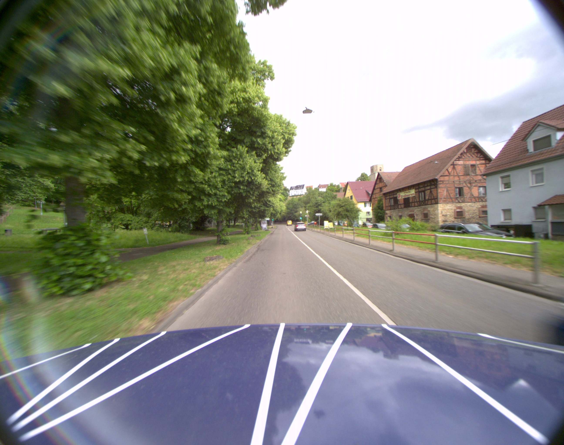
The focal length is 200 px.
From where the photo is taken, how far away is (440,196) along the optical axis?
25.1 m

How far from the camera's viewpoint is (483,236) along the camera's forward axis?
10.2 meters

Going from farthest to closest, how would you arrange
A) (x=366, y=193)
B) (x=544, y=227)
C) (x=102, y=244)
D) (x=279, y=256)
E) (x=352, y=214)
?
(x=366, y=193)
(x=352, y=214)
(x=544, y=227)
(x=279, y=256)
(x=102, y=244)

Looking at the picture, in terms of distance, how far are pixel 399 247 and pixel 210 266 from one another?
9.80 meters

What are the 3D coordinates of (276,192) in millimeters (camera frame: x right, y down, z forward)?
(-486, -2369, 14390)

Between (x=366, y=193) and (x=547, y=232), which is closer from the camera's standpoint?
(x=547, y=232)

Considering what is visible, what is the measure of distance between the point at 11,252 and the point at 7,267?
9761mm

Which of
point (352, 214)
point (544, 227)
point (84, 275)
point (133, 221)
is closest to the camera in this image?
point (84, 275)

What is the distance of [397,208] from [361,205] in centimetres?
2614

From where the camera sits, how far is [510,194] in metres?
16.8

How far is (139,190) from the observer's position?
6.64 meters

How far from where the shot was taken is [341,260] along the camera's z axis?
27.7 feet

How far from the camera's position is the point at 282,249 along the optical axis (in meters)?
12.6

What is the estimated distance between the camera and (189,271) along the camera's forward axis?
21.1 feet

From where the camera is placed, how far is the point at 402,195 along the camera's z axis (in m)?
31.9

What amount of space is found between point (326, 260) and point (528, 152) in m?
20.7

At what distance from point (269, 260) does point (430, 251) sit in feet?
23.6

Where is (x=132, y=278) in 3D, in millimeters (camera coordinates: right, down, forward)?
(-4567, 1617, 5991)

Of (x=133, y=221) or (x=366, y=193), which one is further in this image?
(x=366, y=193)

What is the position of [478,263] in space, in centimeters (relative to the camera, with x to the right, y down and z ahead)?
(650, 130, 658)

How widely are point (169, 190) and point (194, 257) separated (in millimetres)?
3578

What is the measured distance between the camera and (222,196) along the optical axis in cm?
1075
